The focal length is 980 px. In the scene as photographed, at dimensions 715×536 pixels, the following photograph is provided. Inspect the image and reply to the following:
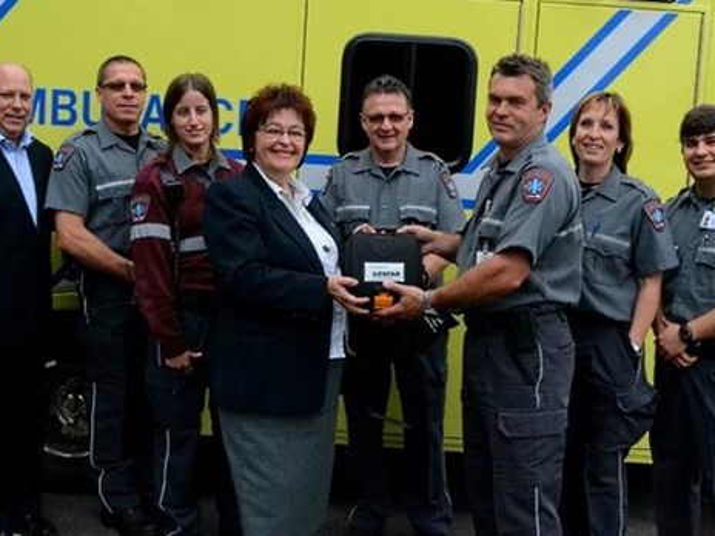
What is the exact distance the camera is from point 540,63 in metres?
3.26

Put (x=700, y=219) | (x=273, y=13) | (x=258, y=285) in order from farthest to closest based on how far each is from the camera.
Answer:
1. (x=273, y=13)
2. (x=700, y=219)
3. (x=258, y=285)

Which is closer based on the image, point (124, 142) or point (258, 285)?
point (258, 285)

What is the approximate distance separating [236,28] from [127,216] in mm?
1009

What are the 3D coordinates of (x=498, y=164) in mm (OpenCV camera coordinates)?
(493, -363, 3413)

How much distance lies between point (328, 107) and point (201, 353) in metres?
1.33

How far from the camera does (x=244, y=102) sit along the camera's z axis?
4.54 meters

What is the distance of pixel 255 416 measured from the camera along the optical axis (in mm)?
3220

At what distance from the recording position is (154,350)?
399 centimetres

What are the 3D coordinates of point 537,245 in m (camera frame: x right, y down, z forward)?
(0.58, -0.07, 3.14)

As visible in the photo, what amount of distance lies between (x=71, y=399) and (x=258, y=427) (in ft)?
6.90

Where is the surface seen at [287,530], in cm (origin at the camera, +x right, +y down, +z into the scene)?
(-23, 87, 325)

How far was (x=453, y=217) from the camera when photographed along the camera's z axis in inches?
168

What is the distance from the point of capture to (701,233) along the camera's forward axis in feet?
12.2

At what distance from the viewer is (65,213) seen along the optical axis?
13.6 feet

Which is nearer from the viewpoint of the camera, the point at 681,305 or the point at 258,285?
the point at 258,285

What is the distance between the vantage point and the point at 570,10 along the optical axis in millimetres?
4440

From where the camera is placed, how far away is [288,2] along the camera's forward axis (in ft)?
14.6

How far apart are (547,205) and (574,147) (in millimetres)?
837

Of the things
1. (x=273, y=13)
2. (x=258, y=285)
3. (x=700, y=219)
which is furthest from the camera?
(x=273, y=13)

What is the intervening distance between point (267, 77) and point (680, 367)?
2215 millimetres

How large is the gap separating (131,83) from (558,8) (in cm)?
193
